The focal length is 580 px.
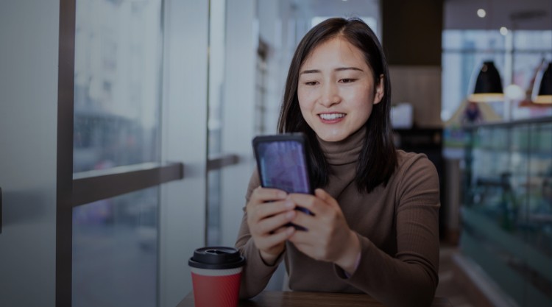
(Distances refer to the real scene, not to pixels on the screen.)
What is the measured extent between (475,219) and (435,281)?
4112 mm

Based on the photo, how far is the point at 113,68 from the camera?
6.14 feet

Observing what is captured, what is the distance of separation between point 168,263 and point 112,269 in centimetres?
50

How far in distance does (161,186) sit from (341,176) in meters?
1.17

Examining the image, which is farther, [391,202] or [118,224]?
[118,224]

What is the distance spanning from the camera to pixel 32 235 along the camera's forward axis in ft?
3.78

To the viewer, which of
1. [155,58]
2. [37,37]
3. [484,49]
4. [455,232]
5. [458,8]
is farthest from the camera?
[484,49]

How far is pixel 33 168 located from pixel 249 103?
282cm

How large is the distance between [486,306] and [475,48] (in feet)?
28.3

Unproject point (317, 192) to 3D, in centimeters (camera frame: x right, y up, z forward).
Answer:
(7, -6, 93)

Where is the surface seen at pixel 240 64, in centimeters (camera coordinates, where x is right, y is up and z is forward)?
(-24, 59, 385)

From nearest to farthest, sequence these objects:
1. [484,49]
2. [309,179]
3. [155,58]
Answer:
1. [309,179]
2. [155,58]
3. [484,49]

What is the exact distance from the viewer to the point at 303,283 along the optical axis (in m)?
1.38

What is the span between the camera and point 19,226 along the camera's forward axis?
1.15 metres

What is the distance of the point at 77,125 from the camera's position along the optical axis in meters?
1.59

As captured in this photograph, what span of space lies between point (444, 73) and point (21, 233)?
1170 cm

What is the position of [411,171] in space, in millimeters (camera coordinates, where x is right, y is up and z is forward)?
(317, -42, 1364)

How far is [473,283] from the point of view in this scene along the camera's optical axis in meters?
4.56

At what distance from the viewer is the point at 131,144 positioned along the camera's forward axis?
209cm

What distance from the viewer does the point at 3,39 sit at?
113cm

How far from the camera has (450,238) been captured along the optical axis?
23.9 feet

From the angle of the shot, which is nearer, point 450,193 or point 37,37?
point 37,37

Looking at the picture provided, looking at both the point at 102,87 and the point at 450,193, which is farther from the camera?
the point at 450,193
